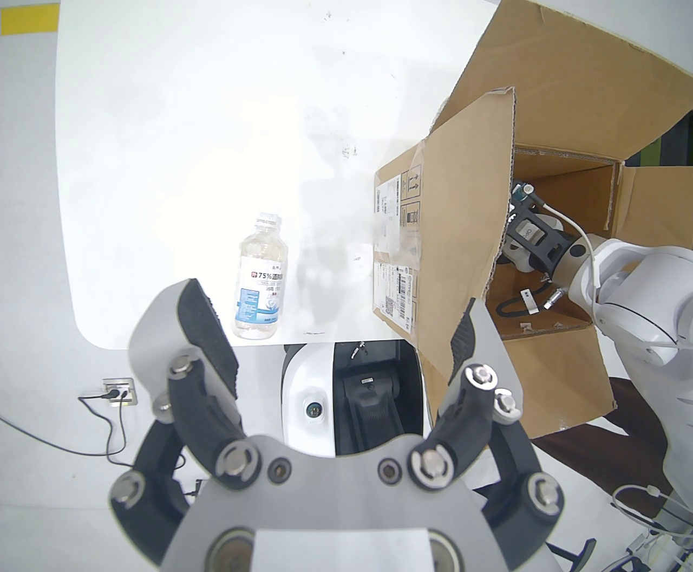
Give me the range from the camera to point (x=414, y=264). 29.8 cm
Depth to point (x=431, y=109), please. 41.4 cm
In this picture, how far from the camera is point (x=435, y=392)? 29.3 cm
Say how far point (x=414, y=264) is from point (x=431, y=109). 30.0 cm
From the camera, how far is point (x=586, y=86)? 22.3 cm
